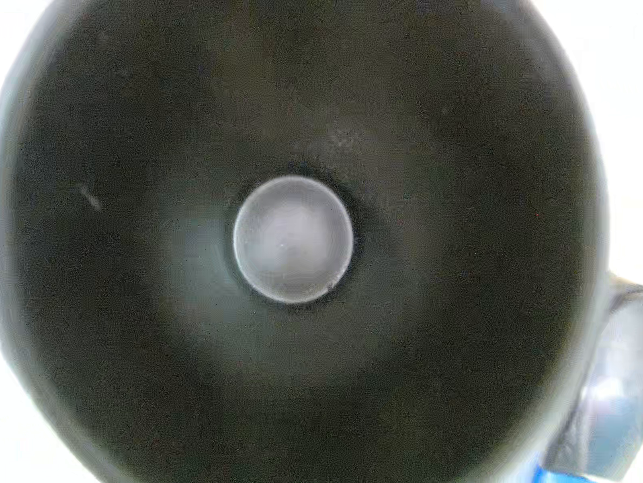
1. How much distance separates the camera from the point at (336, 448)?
64 mm.
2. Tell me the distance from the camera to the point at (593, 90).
152 mm.
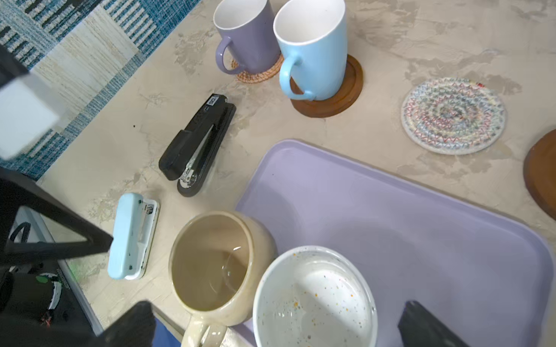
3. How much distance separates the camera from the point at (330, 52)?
291 mm.
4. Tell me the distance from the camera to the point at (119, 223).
339 mm.
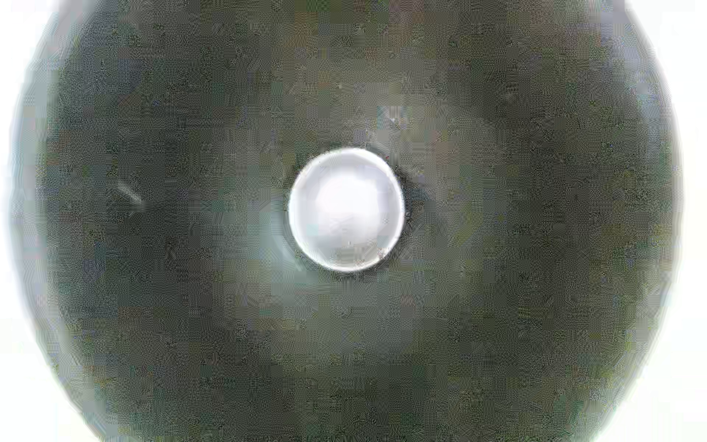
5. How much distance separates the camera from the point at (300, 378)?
79 mm.
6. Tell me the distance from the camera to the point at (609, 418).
38 mm.
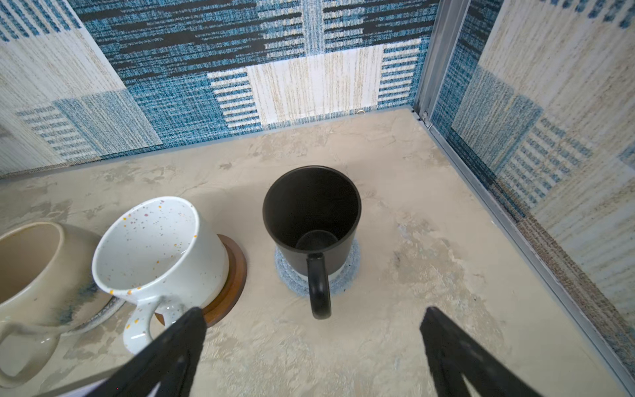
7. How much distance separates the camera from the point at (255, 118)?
471 mm.
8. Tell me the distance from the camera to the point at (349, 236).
179 mm.
